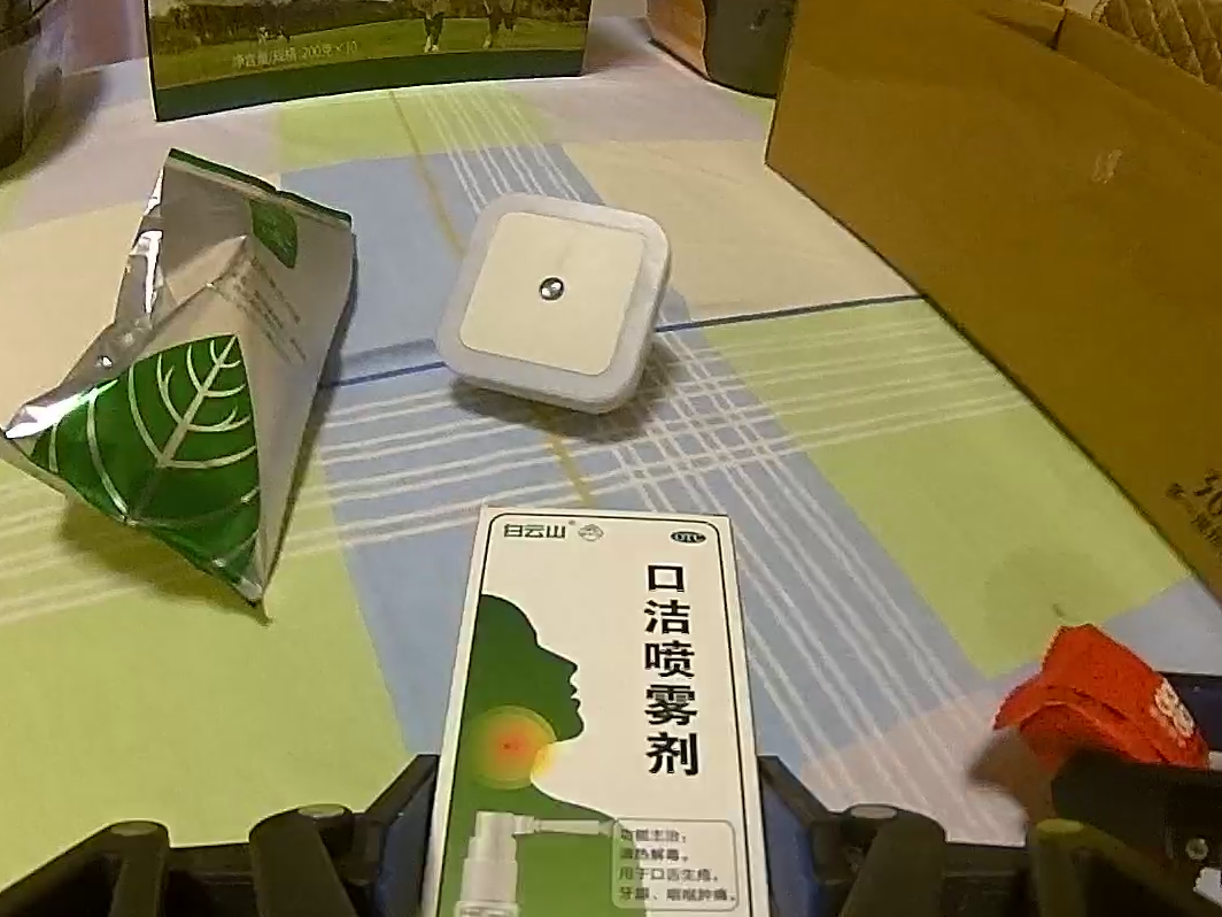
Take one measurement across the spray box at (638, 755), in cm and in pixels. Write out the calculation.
Physical size: about 5.2 cm
Edge pixels: (440, 768), (754, 748)
Size in pixels = sqrt((754 - 440)^2 + (768 - 748)^2) = 315 px
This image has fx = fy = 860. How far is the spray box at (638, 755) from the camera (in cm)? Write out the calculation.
Distance from the camera = focal length * physical size / size in pixels = 860 * 5.2 / 315 = 14.2 cm
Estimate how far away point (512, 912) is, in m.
0.121
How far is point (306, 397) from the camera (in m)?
0.237
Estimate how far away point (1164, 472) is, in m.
0.252
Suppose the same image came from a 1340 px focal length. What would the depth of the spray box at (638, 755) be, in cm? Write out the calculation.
Distance from the camera = focal length * physical size / size in pixels = 1340 * 5.2 / 315 = 22.1 cm
